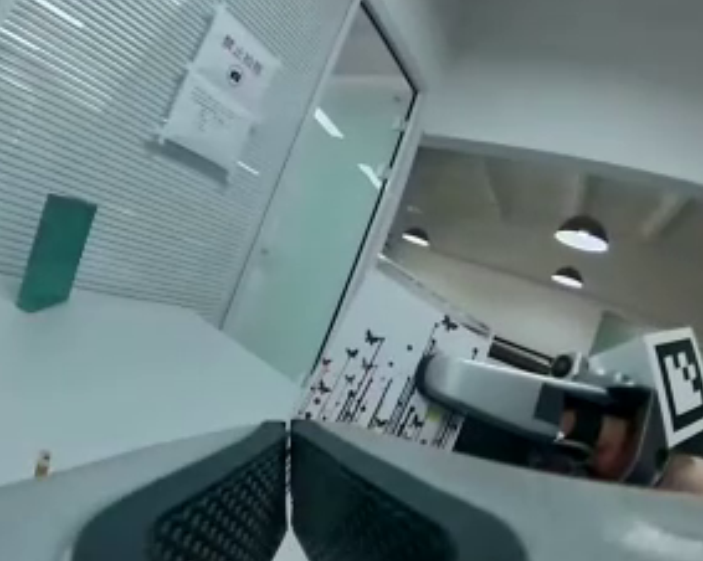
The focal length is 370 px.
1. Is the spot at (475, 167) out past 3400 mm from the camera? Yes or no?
yes
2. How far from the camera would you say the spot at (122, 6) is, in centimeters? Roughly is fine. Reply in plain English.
The distance between the lens and the spot at (122, 6) is 76 cm.
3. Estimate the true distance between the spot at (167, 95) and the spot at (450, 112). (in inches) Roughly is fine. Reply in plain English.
Between the spot at (167, 95) and the spot at (450, 112), the distance is 78 in.
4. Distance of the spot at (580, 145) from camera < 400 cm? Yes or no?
yes
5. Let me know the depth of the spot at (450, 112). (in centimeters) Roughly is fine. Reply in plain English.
Relative to the camera, the spot at (450, 112) sits at a depth of 239 cm.
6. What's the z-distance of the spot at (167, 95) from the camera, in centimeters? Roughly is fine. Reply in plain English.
The spot at (167, 95) has a depth from the camera of 98 cm.
